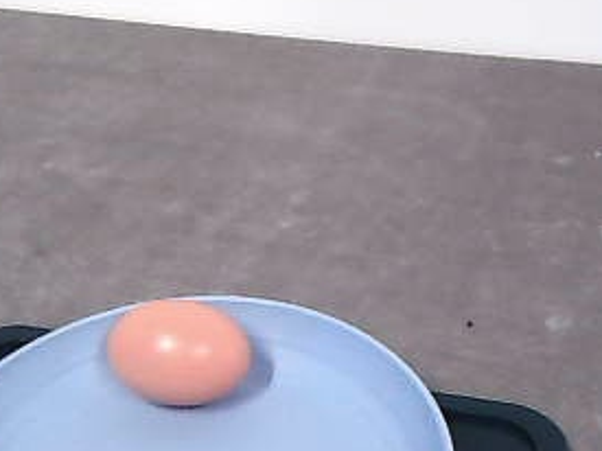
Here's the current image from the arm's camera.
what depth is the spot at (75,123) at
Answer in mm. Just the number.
639
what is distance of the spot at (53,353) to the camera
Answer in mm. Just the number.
413
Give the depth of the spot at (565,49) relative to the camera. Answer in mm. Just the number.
690
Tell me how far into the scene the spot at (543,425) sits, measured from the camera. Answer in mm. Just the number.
393
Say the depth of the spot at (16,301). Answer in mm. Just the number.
487
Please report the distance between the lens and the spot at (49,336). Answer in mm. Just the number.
414
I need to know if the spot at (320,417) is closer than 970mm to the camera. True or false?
true
